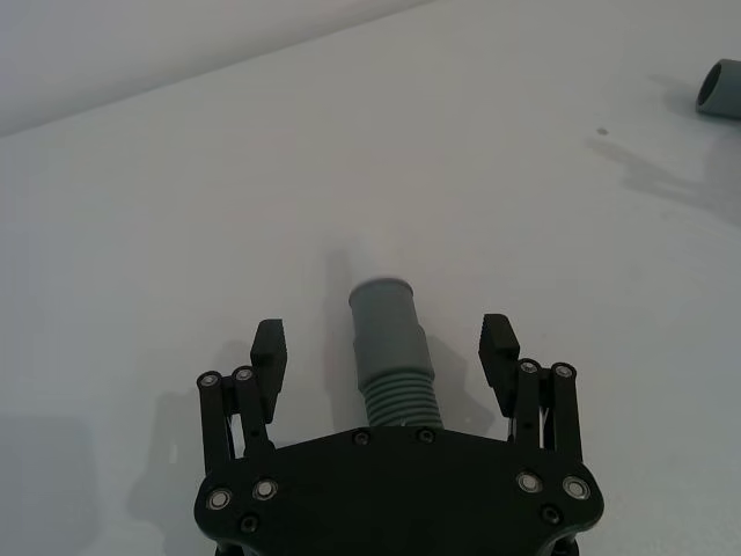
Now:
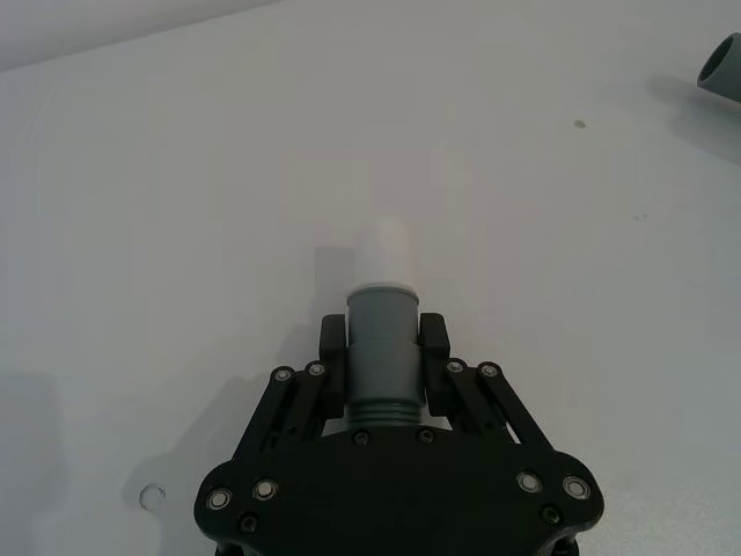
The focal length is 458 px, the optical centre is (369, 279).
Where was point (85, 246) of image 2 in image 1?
[151, 259]
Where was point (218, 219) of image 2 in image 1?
[268, 232]
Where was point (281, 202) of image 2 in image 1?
[325, 214]
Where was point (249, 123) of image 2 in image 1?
[291, 147]
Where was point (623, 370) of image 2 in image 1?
[658, 354]
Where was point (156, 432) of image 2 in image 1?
hidden
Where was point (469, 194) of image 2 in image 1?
[498, 199]
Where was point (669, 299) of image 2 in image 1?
[700, 288]
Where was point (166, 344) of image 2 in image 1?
[227, 342]
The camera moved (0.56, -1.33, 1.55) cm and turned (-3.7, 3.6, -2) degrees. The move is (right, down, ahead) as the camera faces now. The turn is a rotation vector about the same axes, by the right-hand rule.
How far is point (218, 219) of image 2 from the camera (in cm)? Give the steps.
In image 1: (268, 232)
Lens distortion: small
With the camera's turn undone = (268, 232) rotated by (3.7, -3.6, 2) degrees = (239, 197)
Parallax in y = 197 - 219 = -22 px
Pixels from centre = 197 - 279 = -82 px
Depth = (focal length * move down - pixels from centre * move ahead) / parallax = (458 * (-1.33) - (-82) * 1.55) / (-22) = (-609.14 - (-127.1)) / (-22) = -482.04 / (-22) = 21.9 cm
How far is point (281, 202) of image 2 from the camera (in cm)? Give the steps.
In image 1: (325, 214)
Lens distortion: small
With the camera's turn undone = (325, 214) rotated by (3.7, -3.6, 2) degrees = (298, 181)
Parallax in y = 181 - 202 = -21 px
Pixels from centre = 181 - 279 = -98 px
Depth = (focal length * move down - pixels from centre * move ahead) / parallax = (458 * (-1.33) - (-98) * 1.55) / (-21) = (-609.14 - (-151.9)) / (-21) = -457.24 / (-21) = 21.8 cm
